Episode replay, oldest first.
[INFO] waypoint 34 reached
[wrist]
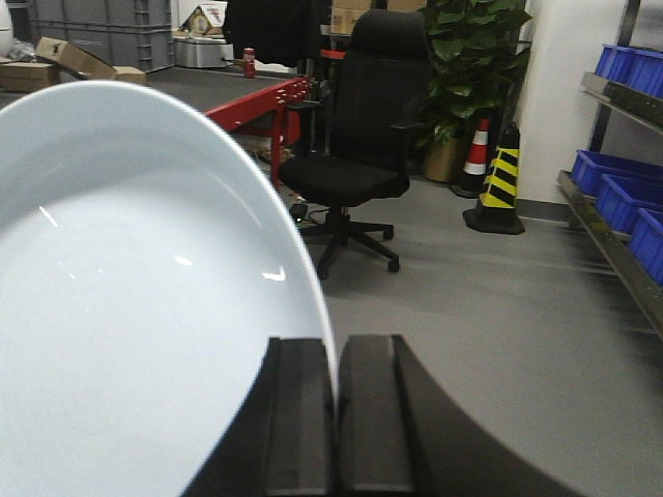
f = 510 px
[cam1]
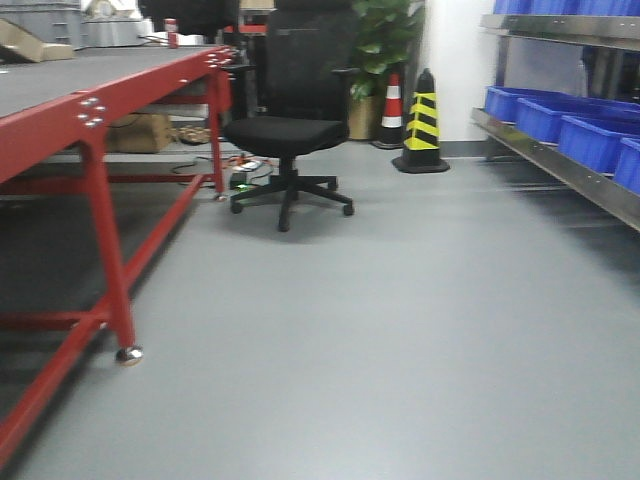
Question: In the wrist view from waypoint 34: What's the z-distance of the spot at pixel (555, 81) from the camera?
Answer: Its depth is about 2.84 meters.

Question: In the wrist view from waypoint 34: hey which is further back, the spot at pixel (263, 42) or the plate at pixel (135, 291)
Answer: The spot at pixel (263, 42), it's more distant.

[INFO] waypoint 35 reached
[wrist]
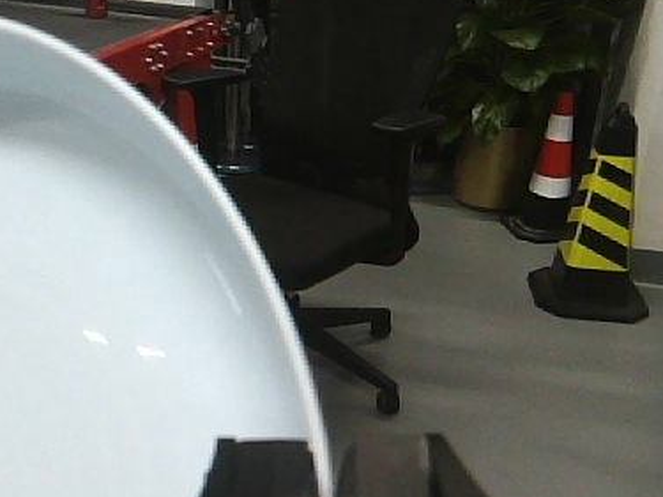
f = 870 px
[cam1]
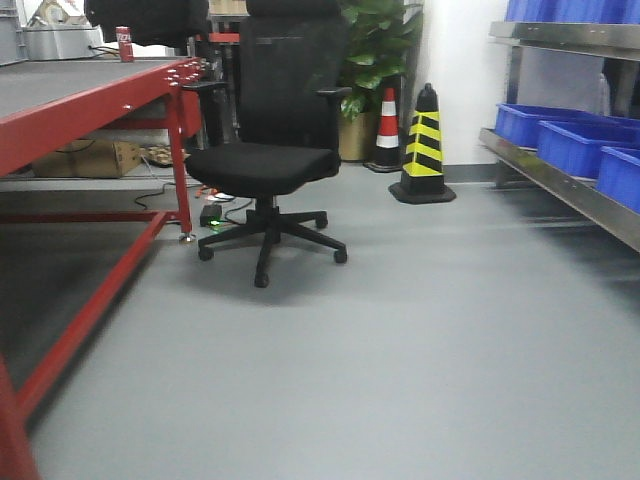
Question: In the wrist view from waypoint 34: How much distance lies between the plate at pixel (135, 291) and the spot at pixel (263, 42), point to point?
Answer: Approximately 2.67 meters.

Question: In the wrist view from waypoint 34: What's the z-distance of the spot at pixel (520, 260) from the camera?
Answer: Around 2.61 meters.

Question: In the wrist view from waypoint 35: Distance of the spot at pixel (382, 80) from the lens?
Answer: I'd estimate 1.95 meters.

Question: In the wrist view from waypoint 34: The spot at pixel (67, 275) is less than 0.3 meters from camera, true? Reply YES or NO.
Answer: YES

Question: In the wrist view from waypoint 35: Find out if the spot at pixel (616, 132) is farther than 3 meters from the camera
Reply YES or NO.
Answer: NO

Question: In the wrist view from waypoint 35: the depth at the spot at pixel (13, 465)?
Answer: About 0.16 meters from the camera.

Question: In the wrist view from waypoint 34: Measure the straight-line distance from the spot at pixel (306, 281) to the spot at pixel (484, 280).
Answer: I get 2.36 meters.

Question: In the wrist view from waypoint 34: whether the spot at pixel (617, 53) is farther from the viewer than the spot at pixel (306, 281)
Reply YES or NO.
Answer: YES

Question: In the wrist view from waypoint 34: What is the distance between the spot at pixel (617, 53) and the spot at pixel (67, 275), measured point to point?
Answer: Roughly 2.66 meters.

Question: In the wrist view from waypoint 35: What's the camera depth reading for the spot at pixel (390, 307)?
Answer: Looks like 2.51 meters.

